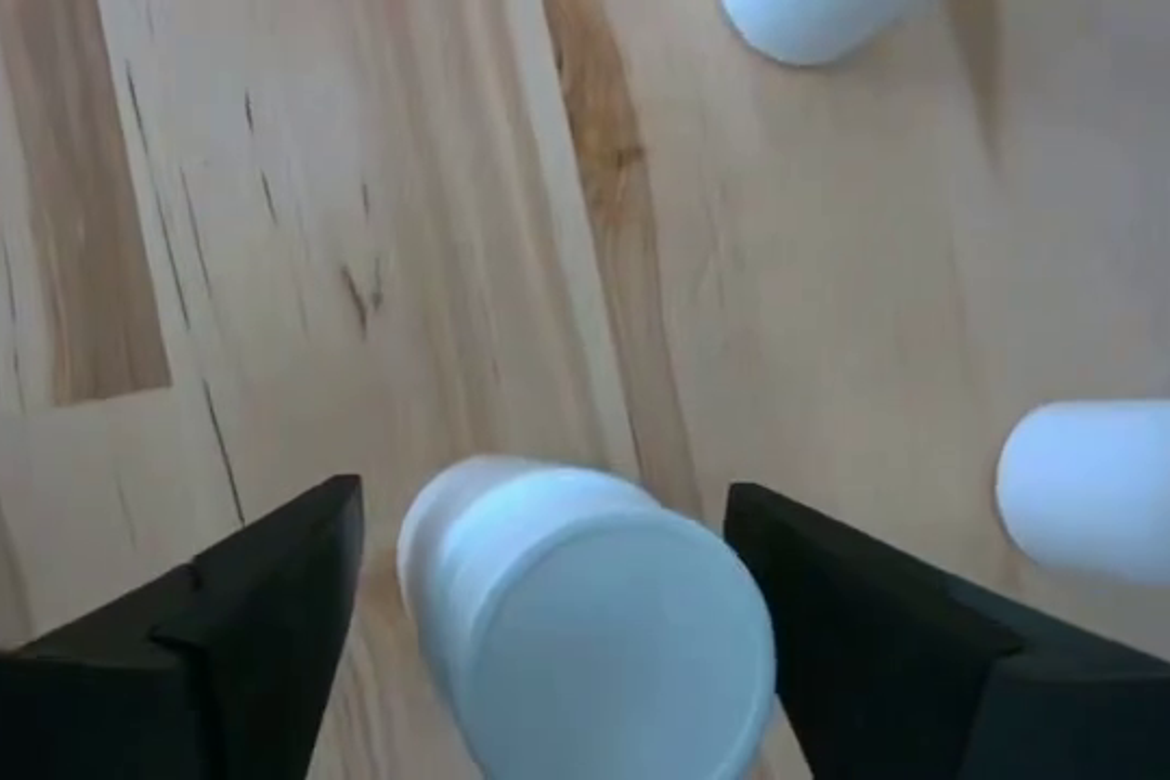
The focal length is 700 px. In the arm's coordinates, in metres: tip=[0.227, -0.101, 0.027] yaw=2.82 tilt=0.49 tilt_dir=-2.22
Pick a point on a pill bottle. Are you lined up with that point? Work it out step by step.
Pill bottle: at (586, 620)
Going straight down, the gripper lands at: (557, 518)
Error right in the image ≈ -0.008 m, after correcting for the viewing angle (in raw pixels, the point is right of the landing spot)
Error up in the image ≈ -0.007 m
Image right, in the arm's axes = (cos(yaw), sin(yaw)) = (cos(2.82), sin(2.82)) = (-0.949, 0.316)
Image up, in the arm's axes = (-sin(yaw), cos(yaw)) = (-0.316, -0.949)
Move = error right · image right + error up · image up = -0.008 · (-0.949, 0.316) + (-0.007) · (-0.316, -0.949) = (0.010, 0.004) m
Goal = tip + move = (0.227, -0.101) + (0.010, 0.004) = (0.237, -0.097) m
Distance to move = √(0.010² + 0.004²) = 0.011 m
Lined up (within 0.02 m)? 0.011 < 0.02, so yes
